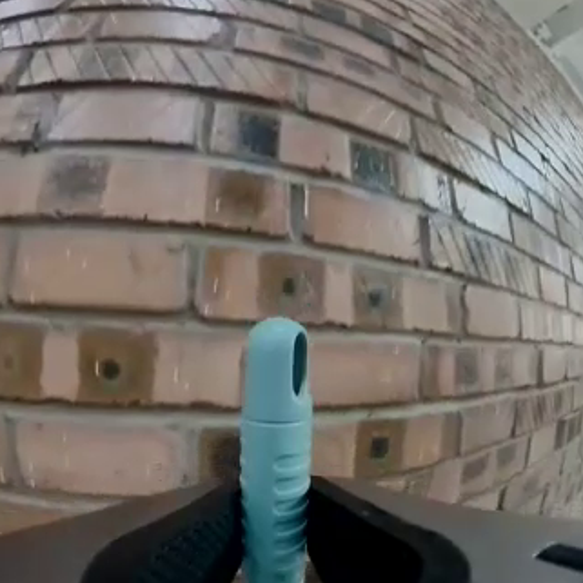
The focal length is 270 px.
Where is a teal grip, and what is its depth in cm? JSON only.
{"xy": [275, 398], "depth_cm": 8.7}
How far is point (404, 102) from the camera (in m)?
0.228
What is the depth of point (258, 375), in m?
0.088
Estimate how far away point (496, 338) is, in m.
0.254
